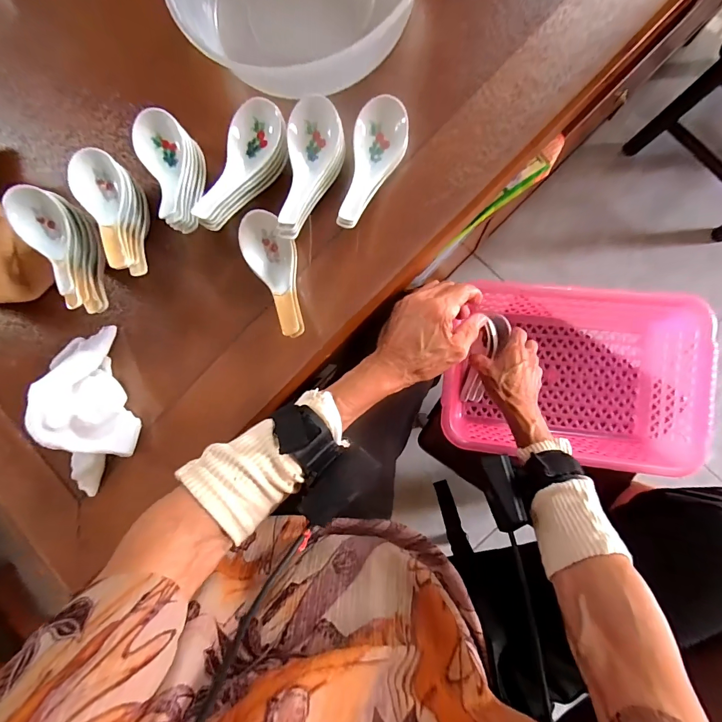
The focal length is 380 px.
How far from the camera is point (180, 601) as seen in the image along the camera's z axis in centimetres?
22.7

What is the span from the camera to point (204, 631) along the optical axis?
263mm

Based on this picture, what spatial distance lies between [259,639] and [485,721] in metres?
0.182

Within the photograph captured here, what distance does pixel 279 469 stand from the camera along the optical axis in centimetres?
29.5

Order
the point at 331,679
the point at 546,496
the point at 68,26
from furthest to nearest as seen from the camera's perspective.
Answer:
the point at 68,26 > the point at 546,496 > the point at 331,679

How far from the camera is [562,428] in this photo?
21.13 inches

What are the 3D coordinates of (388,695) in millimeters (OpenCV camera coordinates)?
(19, 228, 255)

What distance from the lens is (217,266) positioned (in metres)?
0.375

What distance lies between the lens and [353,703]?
0.235 meters

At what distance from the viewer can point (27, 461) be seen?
1.328 ft

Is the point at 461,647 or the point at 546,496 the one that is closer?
the point at 461,647

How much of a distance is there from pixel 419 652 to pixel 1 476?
0.449 meters

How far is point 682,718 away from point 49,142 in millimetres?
721

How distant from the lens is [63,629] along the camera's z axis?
0.193 m

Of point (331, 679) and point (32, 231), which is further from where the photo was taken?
point (32, 231)

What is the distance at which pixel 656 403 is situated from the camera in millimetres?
507

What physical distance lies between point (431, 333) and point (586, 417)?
345 mm

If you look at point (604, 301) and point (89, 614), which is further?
point (604, 301)

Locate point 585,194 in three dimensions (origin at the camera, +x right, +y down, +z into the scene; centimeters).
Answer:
(50.1, -37.3, 83.9)

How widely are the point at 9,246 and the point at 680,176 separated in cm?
108.3

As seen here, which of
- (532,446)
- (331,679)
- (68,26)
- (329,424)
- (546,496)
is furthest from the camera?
(68,26)

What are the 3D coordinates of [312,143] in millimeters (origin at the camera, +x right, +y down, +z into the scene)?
(-45, -199, 344)

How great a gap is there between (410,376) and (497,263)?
564 millimetres
